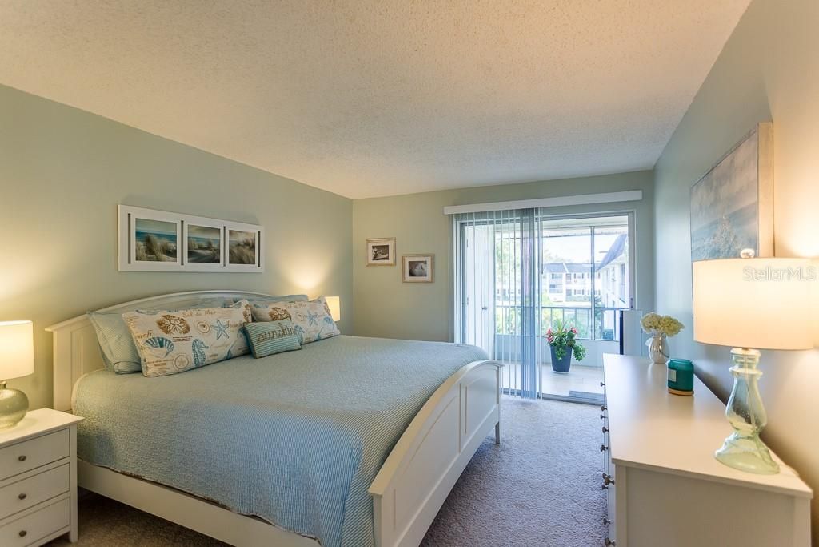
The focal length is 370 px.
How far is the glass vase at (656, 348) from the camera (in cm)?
235.9
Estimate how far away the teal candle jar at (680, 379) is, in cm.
172.9
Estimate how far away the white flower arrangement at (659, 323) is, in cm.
219.8
